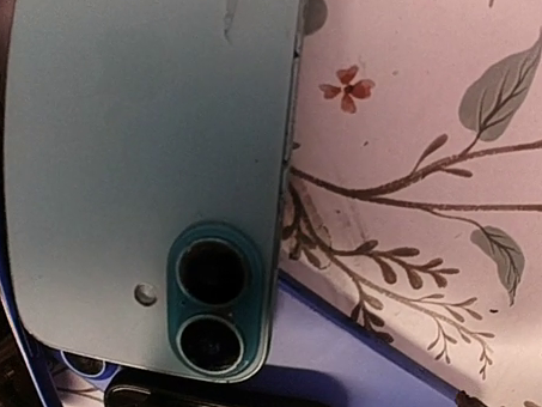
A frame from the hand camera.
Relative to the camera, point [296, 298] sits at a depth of 98 millimetres.
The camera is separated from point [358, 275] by 103 millimetres.
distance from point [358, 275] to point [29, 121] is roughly 90 millimetres
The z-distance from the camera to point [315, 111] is 92 millimetres.
